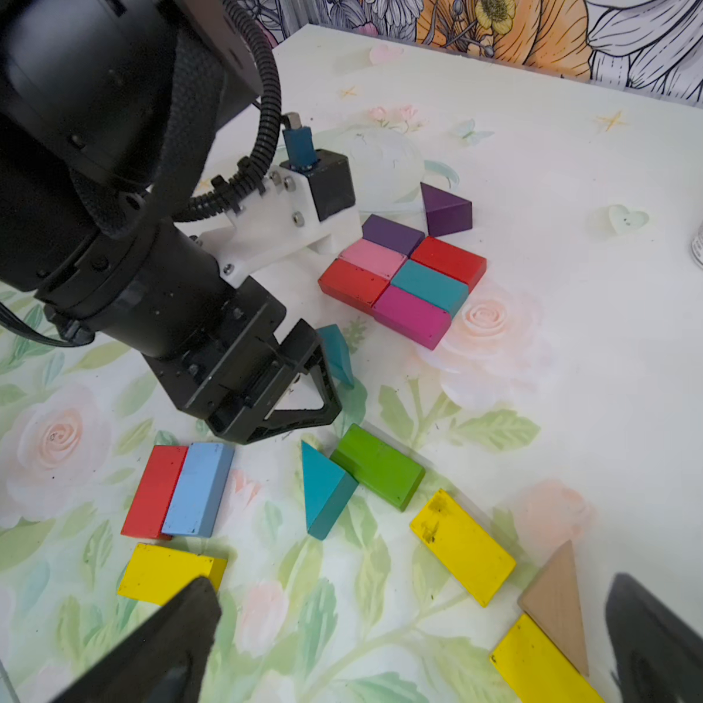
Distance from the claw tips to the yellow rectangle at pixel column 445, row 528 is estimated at 5.8 inches.
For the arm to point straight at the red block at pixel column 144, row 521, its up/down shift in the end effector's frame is 4.6 inches down.
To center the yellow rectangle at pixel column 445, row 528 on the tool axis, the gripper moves 0.8 inches right and 3.9 inches down.
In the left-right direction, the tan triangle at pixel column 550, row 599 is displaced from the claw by 2.8 inches right.
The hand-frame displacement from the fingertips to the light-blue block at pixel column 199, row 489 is 5.7 inches left, 4.0 inches down and 5.6 inches forward.
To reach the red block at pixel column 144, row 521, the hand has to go left.
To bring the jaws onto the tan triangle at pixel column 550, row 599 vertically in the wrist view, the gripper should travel 4.0 inches down.
